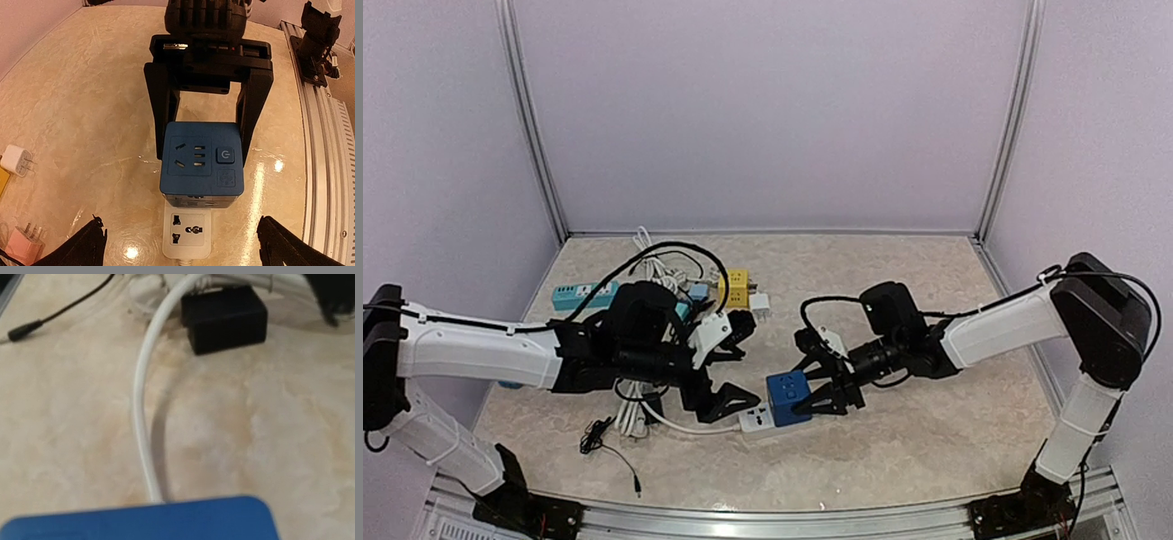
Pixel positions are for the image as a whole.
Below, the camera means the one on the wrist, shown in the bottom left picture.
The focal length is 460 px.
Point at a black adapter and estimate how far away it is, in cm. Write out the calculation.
Location: (224, 317)
Opposite edges: (185, 327), (267, 309)
Size in pixels = √((267 - 185)² + (327 - 309)²) = 84 px
True size ≈ 5.3 cm
Depth = focal length × true size / size in pixels = 460 × 5.3 / 84 = 29.0 cm
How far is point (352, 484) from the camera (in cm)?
21.8
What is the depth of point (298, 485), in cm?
22.2
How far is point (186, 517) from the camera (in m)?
0.092
